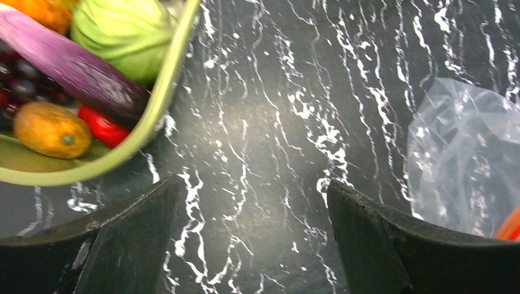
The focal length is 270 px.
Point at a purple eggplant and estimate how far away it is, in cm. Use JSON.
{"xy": [73, 67], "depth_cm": 21.7}
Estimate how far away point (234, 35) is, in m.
0.369
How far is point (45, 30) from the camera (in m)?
0.216
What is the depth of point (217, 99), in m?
0.361
